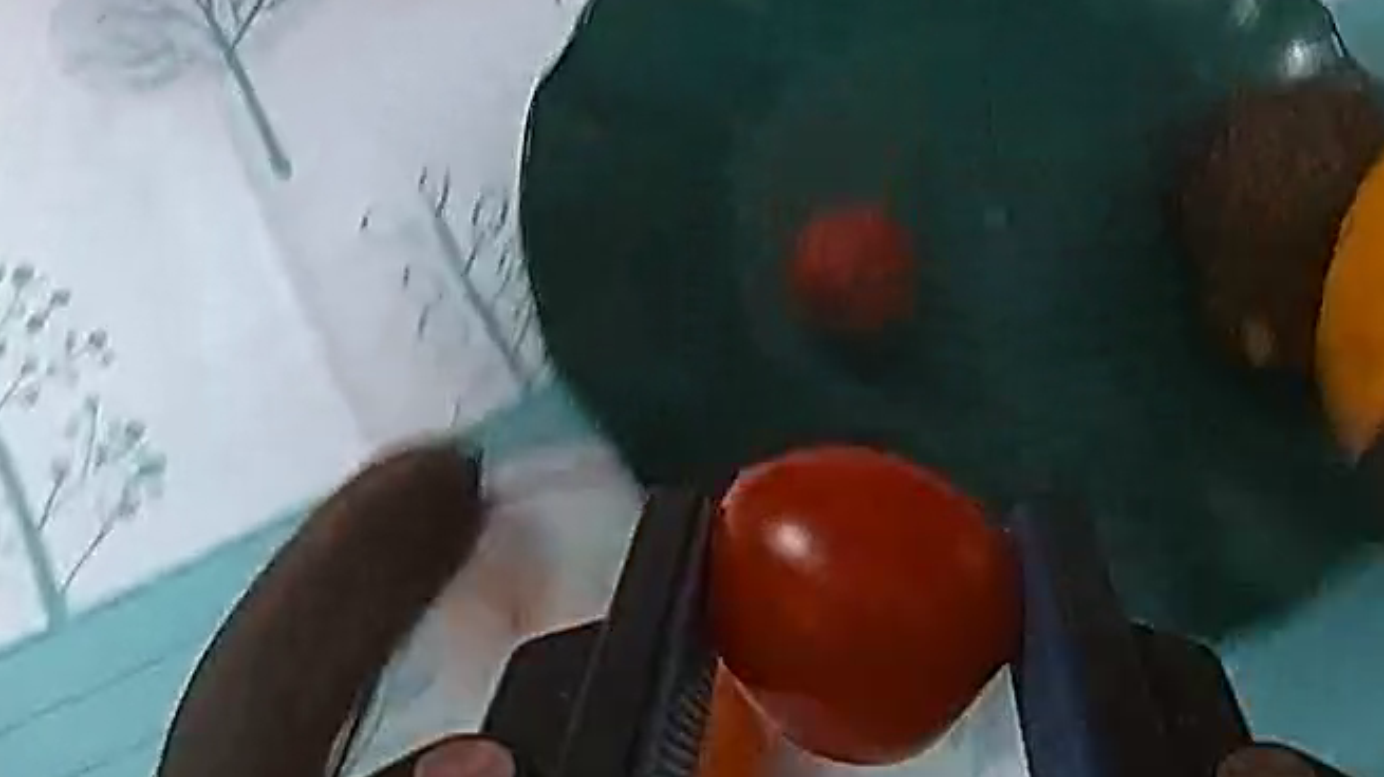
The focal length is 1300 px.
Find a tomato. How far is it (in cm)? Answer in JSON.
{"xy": [867, 607], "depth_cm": 10.5}
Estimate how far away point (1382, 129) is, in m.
0.297
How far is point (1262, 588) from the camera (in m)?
0.270
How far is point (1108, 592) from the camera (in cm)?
10.2
